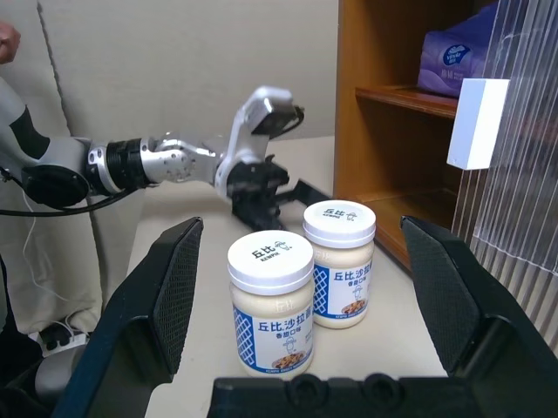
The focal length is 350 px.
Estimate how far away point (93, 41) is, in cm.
81.4
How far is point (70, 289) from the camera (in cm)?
102.7
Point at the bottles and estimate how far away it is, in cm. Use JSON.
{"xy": [339, 262], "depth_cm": 24.6}
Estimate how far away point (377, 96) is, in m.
0.336
